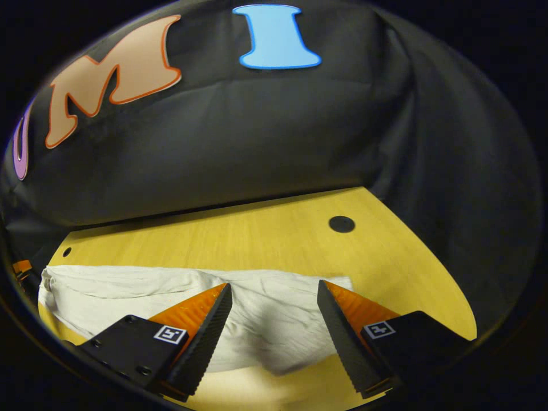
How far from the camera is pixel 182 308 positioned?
0.302ft

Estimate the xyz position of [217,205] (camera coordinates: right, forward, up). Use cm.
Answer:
(-13.8, 43.0, 0.1)

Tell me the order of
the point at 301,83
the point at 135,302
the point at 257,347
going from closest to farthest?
the point at 257,347 < the point at 135,302 < the point at 301,83

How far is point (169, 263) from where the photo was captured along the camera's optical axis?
0.290 metres

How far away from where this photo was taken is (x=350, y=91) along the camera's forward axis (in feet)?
0.978

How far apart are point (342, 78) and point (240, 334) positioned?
0.535 meters

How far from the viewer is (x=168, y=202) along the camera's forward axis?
356 mm

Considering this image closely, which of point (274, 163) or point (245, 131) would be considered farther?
point (274, 163)

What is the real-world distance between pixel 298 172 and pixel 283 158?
0.178ft

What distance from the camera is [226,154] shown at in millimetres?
325

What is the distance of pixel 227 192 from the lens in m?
0.381

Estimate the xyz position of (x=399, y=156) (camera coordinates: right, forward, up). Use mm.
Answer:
(364, 421, 163)

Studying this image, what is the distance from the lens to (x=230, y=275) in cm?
25.7

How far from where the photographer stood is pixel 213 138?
0.300 metres

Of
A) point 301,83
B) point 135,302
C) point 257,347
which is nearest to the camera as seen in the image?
point 257,347

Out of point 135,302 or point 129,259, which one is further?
point 129,259

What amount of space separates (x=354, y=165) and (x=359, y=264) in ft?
0.909

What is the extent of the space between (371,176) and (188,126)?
0.464 m

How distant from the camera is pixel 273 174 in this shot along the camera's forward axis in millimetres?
380

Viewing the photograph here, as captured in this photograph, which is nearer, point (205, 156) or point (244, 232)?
point (205, 156)

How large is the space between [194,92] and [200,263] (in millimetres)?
344

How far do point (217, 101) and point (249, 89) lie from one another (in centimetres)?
6.2

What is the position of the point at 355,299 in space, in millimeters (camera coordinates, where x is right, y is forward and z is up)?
(57, 103, -73)
